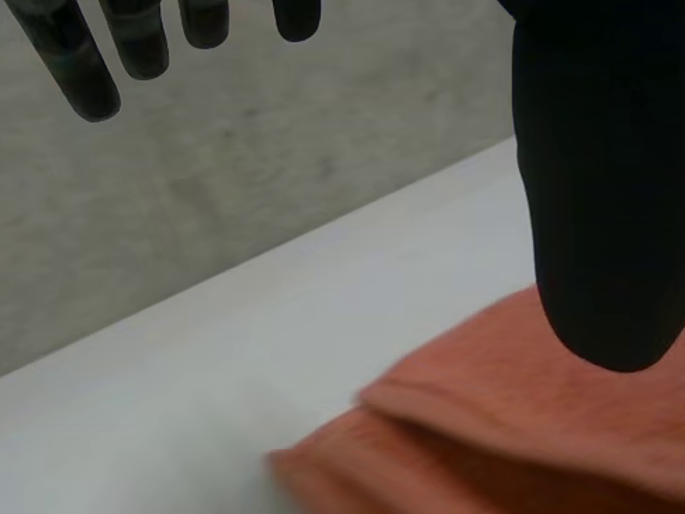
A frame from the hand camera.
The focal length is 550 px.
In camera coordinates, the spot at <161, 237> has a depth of 631 mm.
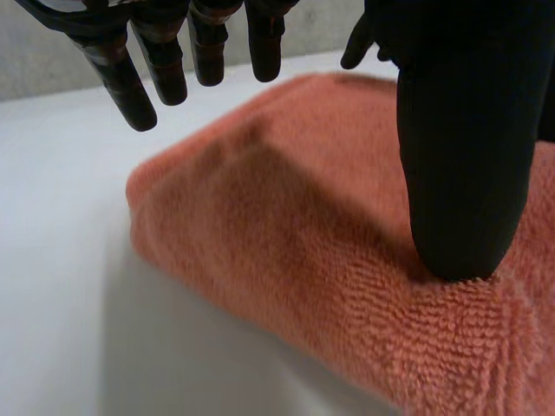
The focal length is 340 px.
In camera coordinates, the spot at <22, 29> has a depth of 536 mm.
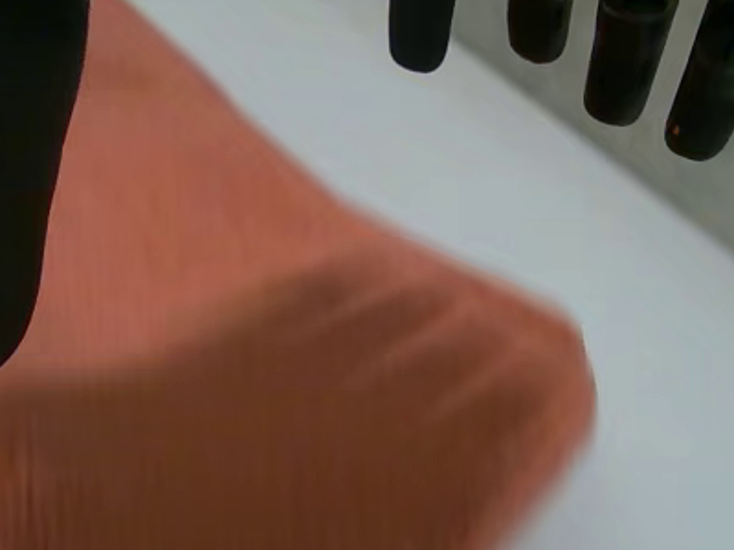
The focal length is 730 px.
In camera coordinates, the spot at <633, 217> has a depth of 597 mm.
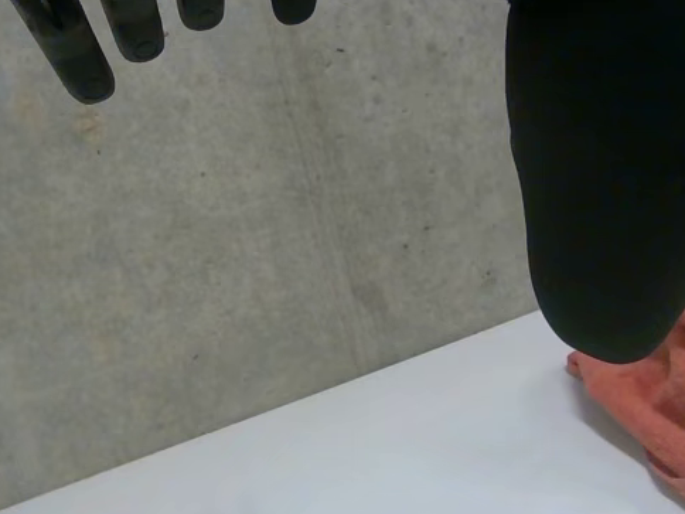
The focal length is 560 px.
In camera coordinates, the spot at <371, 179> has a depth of 741 mm.
